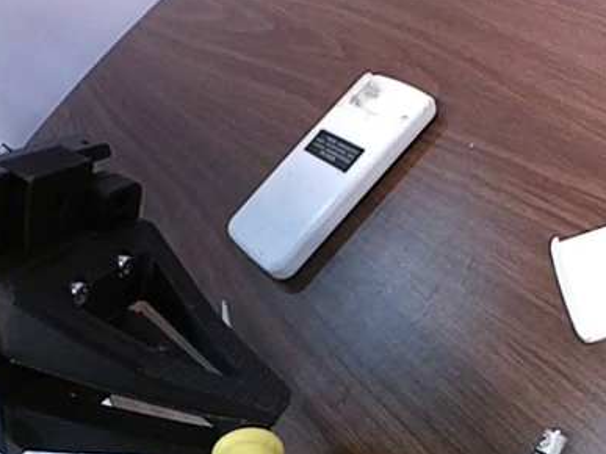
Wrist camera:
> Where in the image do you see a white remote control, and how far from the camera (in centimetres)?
(334, 174), 28.1 centimeters
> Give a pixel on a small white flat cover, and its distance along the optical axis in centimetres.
(603, 282), 20.4 centimeters
